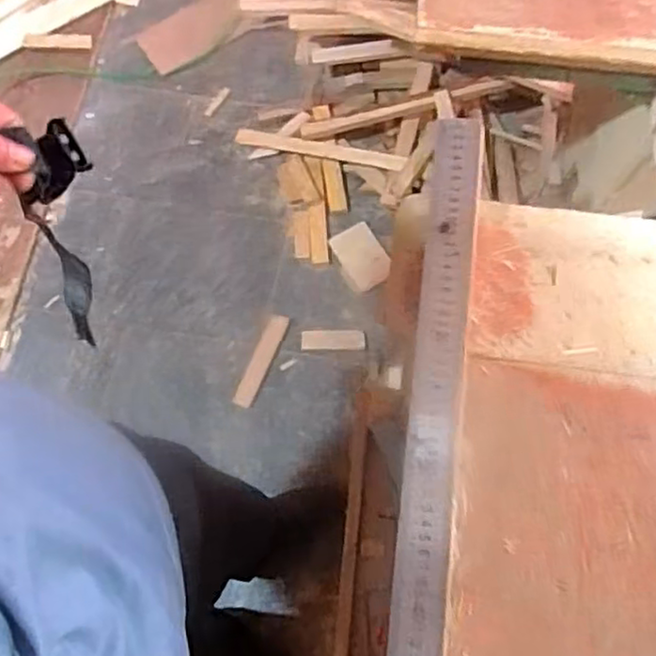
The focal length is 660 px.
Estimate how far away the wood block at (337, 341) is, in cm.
140.4
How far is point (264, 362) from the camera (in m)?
1.41
